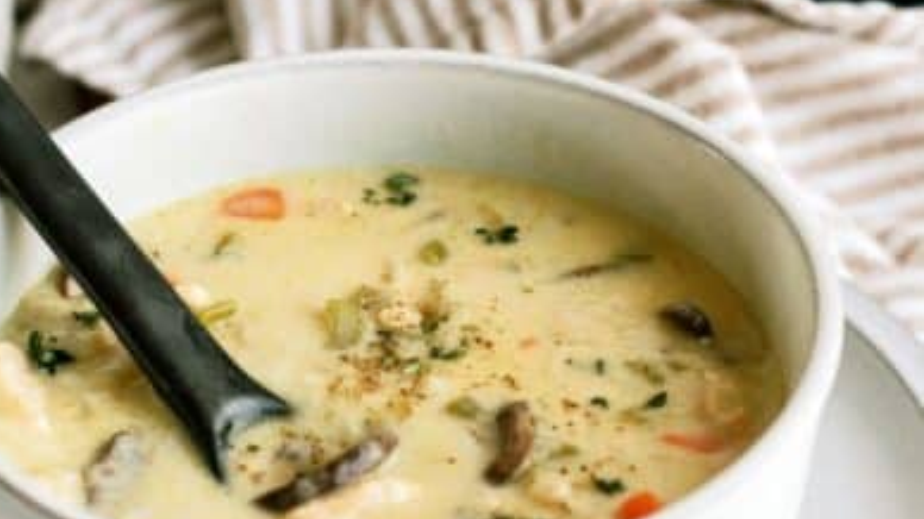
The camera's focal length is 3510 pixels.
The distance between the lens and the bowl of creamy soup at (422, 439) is 608 millimeters.
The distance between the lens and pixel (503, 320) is 645 millimeters.
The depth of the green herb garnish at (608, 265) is 666 millimeters.
